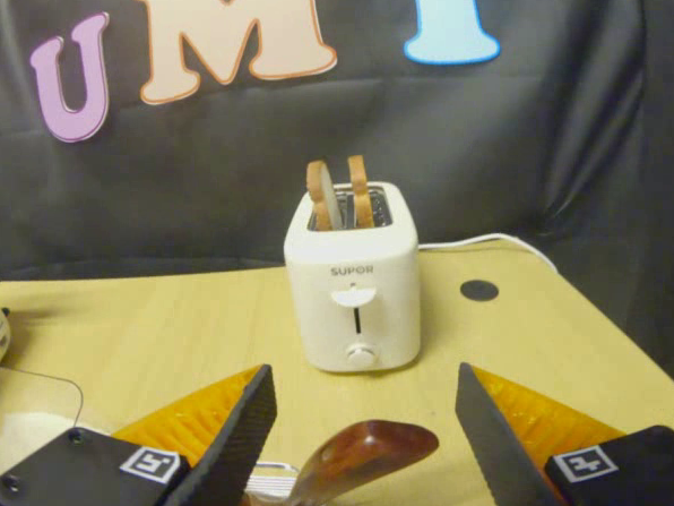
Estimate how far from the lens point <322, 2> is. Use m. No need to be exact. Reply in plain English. The range from the camera to point <322, 2> is 0.49 metres.
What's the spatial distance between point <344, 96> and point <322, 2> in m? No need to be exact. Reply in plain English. The vector from point <344, 96> to point <322, 2> has a length of 0.20 metres.
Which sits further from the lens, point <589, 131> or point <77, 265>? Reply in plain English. Ranking point <77, 265> and point <589, 131> by depth, the farther comes out as point <77, 265>.
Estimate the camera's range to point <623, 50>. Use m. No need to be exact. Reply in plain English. The range from the camera to point <623, 50> is 0.44 metres.
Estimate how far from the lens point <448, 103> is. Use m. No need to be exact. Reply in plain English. Seen from the camera, point <448, 103> lies at a depth of 0.56 metres.
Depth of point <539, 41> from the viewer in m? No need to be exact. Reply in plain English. Along the camera's viewing axis, point <539, 41> is 0.47 metres out.
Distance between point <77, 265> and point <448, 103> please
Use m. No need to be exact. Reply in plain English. In the real scene, point <77, 265> and point <448, 103> are separated by 0.91 metres, point to point.
